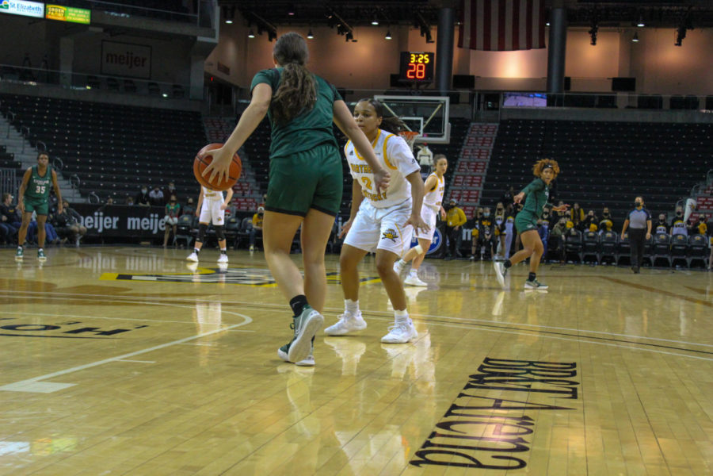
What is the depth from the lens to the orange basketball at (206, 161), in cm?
447.5
